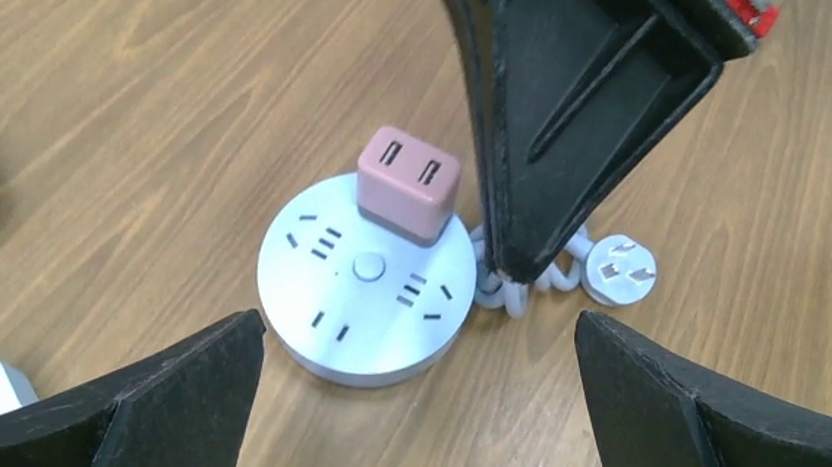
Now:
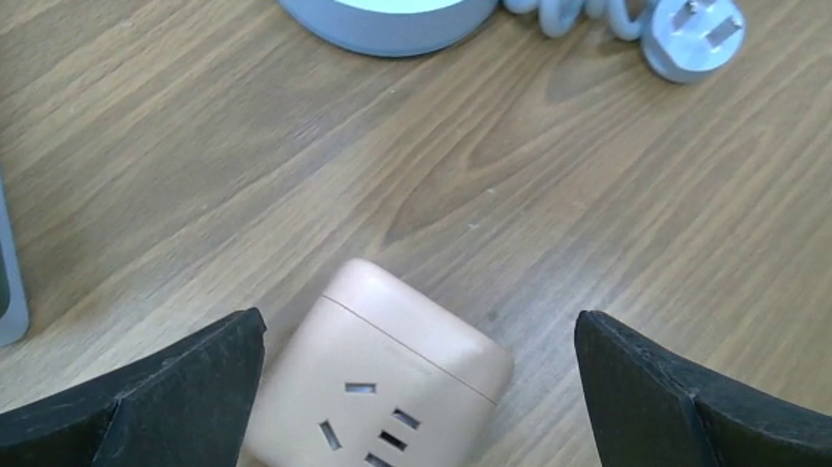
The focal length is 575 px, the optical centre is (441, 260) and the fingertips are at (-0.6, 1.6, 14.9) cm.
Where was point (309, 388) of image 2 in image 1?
out of view
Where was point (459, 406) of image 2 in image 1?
out of view
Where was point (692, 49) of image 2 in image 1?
[624, 286]
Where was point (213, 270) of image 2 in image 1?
out of view
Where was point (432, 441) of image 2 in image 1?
out of view
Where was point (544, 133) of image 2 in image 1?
[538, 389]
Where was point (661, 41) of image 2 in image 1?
[599, 289]
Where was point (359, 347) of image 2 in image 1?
out of view
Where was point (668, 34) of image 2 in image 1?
[602, 282]
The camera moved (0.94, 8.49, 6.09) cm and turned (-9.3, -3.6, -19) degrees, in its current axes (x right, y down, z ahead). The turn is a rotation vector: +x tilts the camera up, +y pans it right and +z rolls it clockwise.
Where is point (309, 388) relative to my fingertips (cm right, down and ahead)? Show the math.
Same point in image 1: out of view, so can't triangulate
Depth ≈ 14.3 cm
Right of the camera = (x − centre x) × depth / focal length = (309 − 441) × 14.3 / 575 = -3.3 cm
Down from the camera = (y − centre y) × depth / focal length = (388 − 260) × 14.3 / 575 = 3.2 cm
Offset = (right, down, depth) − fingertips = (-3.3, 3.2, 14.3) − (-0.6, 1.6, 14.9) = (-2.7, 1.6, -0.6) cm
Between the fingers? maybe
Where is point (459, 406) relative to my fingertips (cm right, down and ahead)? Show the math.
Same point in image 1: out of view, so can't triangulate
Depth ≈ 15.0 cm
Right of the camera = (x − centre x) × depth / focal length = (459 − 441) × 15.0 / 575 = 0.5 cm
Down from the camera = (y − centre y) × depth / focal length = (406 − 260) × 15.0 / 575 = 3.8 cm
Offset = (right, down, depth) − fingertips = (0.5, 3.8, 15.0) − (-0.6, 1.6, 14.9) = (1.1, 2.2, 0.1) cm
Between the fingers? maybe
